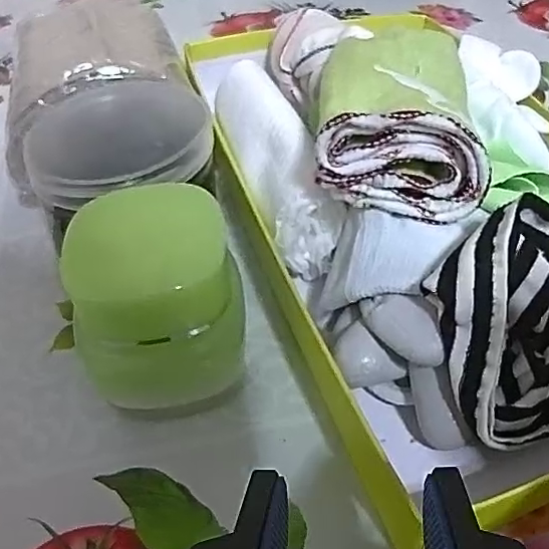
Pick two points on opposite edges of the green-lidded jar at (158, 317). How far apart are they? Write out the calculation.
Physical size ≈ 6.8 cm
Opposite edges: (131, 188), (177, 407)
Size in the image = √((177 - 131)² + (407 - 188)²) = 224 px
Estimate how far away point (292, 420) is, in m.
0.199
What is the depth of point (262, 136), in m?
0.225
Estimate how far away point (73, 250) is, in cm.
16.1
